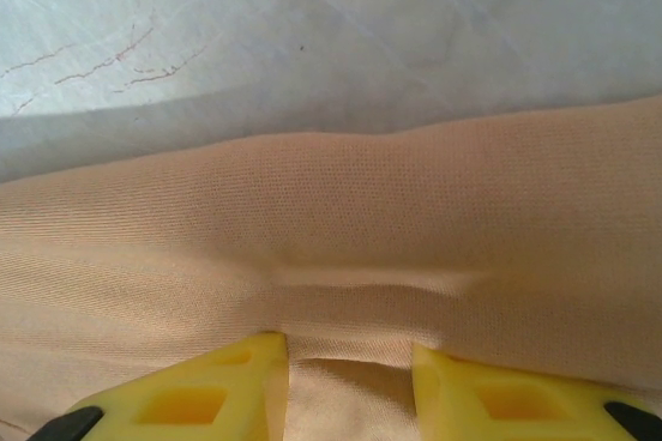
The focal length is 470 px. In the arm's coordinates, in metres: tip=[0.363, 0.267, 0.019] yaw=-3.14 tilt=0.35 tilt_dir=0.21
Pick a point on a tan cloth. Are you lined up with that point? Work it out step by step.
Tan cloth: at (554, 242)
Spot straight below the gripper: (349, 356)
Error right in the image ≈ 0.031 m
Error up in the image ≈ 0.038 m
Image right, in the arm's axes = (cos(yaw), sin(yaw)) = (cos(-3.14), sin(-3.14)) = (-1.000, -0.002)
Image up, in the arm's axes = (-sin(yaw), cos(yaw)) = (0.002, -1.000)
Move = error right × image right + error up × image up = 0.031 × (-1.000, -0.002) + 0.038 × (0.002, -1.000) = (-0.031, -0.038) m
Goal = tip + move = (0.363, 0.267) + (-0.031, -0.038) = (0.332, 0.229) m
Length of the move = √((-0.031)² + (-0.038)²) = 0.049 m
Lined up (within 0.02 m)? 0.049 ≥ 0.02, so no
